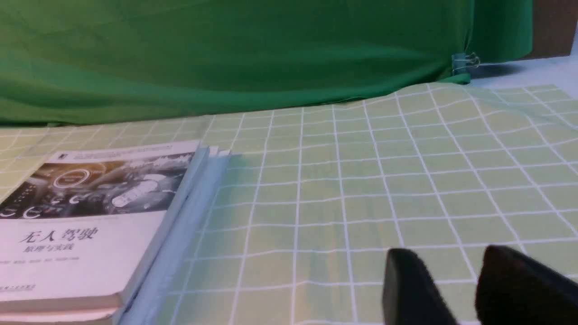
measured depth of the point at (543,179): 13.8 in
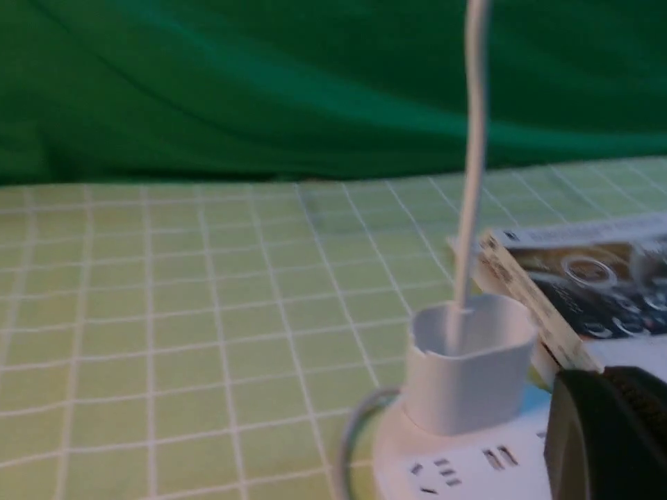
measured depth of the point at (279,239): 21.9 in
